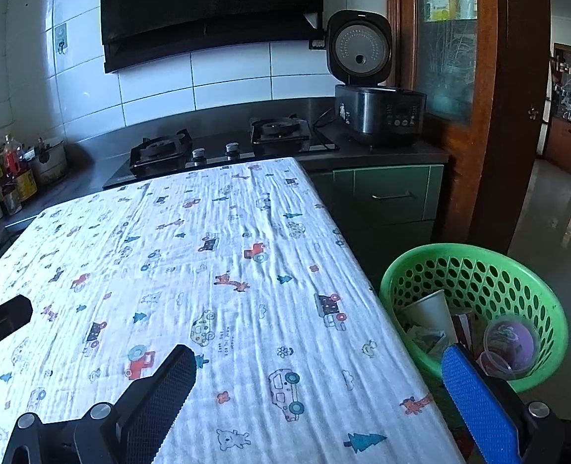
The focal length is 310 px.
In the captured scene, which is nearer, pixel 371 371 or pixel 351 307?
pixel 371 371

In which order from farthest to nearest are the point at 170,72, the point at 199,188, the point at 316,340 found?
the point at 170,72
the point at 199,188
the point at 316,340

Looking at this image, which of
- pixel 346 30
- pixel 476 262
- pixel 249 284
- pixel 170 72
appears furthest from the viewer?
pixel 170 72

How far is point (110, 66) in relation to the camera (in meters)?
0.964

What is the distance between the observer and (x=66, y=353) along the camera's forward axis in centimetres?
27.5

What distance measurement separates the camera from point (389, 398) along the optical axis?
0.216 meters

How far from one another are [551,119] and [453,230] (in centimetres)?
450.9

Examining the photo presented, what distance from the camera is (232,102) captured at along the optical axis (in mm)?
1209

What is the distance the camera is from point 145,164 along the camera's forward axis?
3.124 feet

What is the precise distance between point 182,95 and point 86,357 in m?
1.153

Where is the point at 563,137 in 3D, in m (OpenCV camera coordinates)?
(4.126, -1.603, 3.024)

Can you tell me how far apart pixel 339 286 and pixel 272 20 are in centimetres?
113.4

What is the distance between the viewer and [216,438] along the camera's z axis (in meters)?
0.198

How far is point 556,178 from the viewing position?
292.2 cm

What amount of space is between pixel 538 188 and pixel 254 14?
340.6 centimetres

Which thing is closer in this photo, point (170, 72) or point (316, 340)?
point (316, 340)

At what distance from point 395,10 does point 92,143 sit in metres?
1.441

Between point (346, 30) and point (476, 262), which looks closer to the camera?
point (476, 262)

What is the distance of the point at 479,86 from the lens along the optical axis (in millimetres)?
703

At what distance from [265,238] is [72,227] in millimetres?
478

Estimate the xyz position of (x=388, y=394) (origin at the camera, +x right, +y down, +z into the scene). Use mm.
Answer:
(84, 136, 219)

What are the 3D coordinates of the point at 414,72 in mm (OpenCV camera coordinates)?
(504, -670, 1049)

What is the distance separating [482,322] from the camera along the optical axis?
420 millimetres
